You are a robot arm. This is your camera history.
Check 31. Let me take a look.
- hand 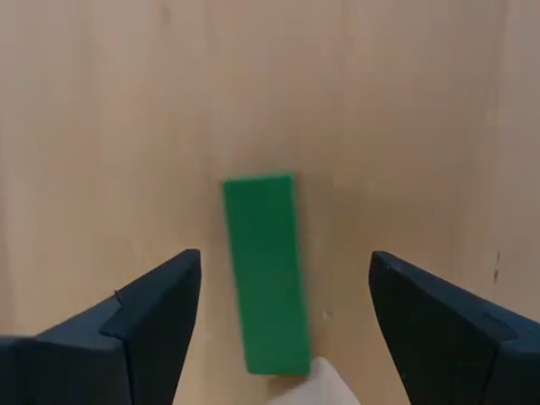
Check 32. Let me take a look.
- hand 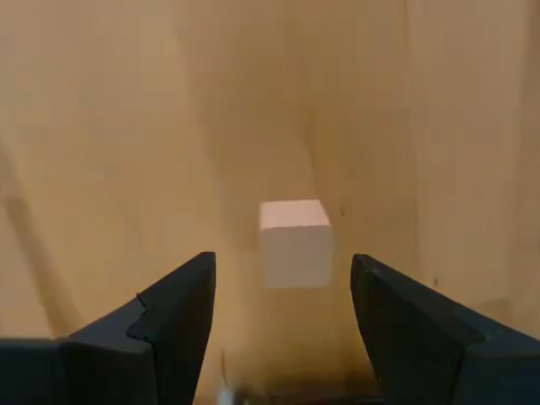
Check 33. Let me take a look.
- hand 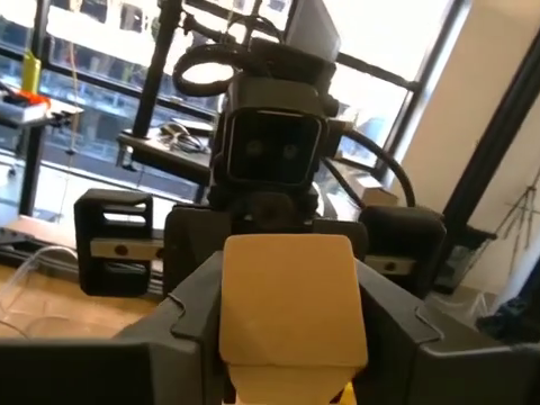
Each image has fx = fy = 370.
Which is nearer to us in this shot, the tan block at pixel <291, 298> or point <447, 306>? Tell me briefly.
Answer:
The tan block at pixel <291, 298> is closer to the camera.
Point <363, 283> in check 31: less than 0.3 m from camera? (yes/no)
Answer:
yes
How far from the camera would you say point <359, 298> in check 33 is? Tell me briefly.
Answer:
That's 0.078 m.
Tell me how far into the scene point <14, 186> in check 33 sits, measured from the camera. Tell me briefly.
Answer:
2.730 m.
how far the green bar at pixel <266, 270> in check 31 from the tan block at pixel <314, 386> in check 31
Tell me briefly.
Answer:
About 0.056 m, straight-line.
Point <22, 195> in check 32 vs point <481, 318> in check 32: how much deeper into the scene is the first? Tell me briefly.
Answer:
Point <22, 195> in check 32 sits 0.104 m further back.
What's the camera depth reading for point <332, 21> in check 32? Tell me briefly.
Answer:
Somewhere near 0.154 m.
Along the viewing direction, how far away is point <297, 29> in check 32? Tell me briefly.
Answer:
Close to 0.155 m.
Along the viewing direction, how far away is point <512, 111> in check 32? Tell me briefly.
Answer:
0.167 m from the camera.
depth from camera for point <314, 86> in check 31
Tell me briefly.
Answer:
Around 0.133 m.
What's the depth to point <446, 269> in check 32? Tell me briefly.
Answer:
I'd say 0.188 m.
